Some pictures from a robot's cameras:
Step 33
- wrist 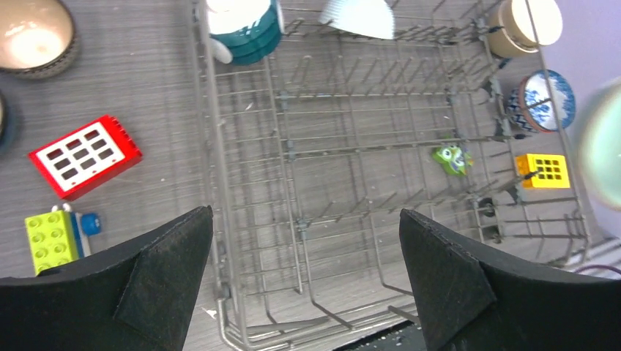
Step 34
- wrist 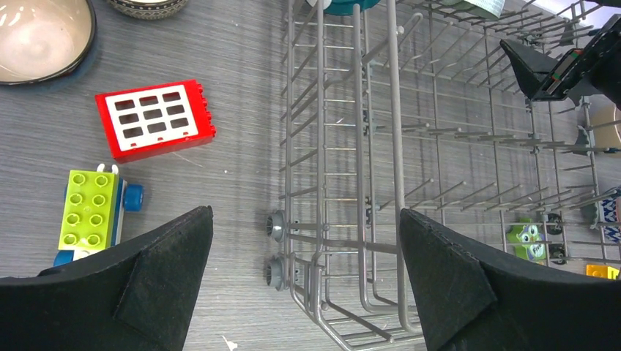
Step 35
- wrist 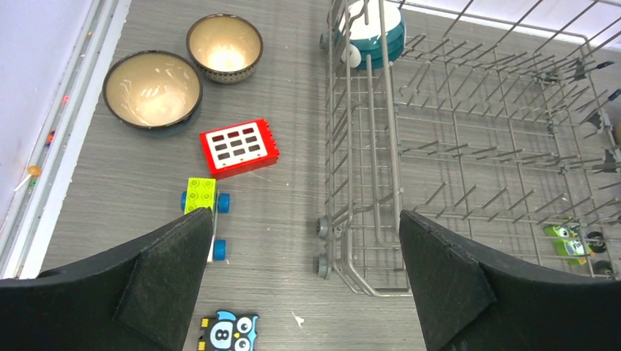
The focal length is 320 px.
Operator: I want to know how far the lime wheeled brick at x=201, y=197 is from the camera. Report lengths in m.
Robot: 0.377m
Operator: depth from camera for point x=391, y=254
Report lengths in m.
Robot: 0.466m
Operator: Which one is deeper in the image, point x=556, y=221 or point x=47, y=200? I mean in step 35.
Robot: point x=556, y=221
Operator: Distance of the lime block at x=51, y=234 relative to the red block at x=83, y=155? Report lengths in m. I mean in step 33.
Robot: 0.101m
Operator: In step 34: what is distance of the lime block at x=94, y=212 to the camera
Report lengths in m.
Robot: 0.254m
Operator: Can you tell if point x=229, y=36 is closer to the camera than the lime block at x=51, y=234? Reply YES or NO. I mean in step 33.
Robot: NO
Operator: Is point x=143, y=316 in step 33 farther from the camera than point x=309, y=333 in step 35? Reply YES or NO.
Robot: NO
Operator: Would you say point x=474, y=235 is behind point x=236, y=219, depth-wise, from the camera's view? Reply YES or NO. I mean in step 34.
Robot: YES
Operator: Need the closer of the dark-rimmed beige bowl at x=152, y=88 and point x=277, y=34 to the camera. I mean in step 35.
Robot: the dark-rimmed beige bowl at x=152, y=88
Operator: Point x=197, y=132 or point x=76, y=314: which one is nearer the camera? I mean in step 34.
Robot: point x=76, y=314
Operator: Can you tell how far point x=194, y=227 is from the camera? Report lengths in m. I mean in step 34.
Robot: 0.126m
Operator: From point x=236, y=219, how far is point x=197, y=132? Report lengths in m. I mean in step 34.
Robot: 0.105m
